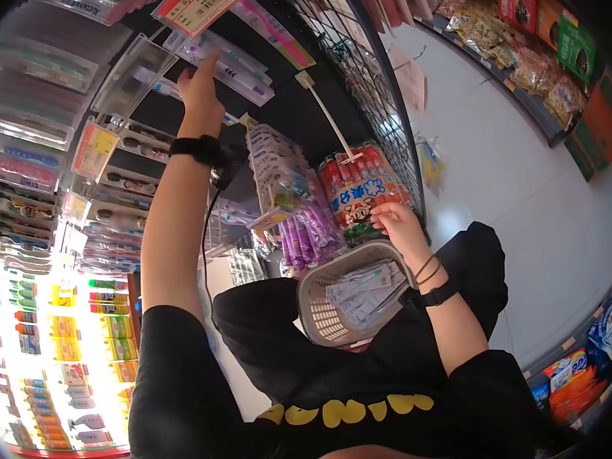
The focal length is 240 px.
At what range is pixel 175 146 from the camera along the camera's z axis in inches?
9.94

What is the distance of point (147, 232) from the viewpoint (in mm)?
233

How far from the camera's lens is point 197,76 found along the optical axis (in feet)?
0.779

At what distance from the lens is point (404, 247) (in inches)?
13.43

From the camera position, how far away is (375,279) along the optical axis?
741mm

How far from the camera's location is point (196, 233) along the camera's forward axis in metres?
0.265

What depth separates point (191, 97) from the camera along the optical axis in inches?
9.62

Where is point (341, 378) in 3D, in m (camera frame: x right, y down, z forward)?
(0.072, 0.288, 0.388)

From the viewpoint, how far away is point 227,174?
0.304 metres

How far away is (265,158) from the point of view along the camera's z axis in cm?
47.1

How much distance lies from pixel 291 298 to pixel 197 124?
0.629 m

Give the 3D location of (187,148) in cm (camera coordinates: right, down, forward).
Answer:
(-14.5, -10.1, 25.3)

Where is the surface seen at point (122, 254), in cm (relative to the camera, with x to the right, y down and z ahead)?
(-45.6, 6.4, 45.2)
